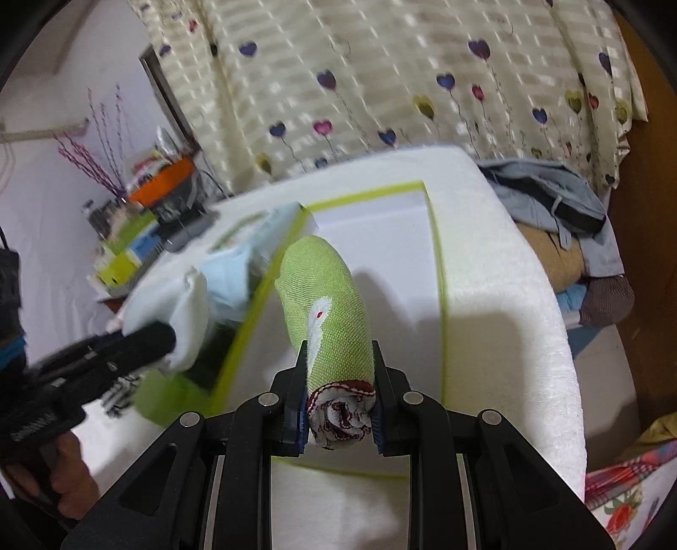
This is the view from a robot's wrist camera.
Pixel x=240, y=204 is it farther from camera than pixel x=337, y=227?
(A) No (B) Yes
B

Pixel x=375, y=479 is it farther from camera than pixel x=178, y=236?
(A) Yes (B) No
B

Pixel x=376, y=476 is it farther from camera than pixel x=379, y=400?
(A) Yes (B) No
A

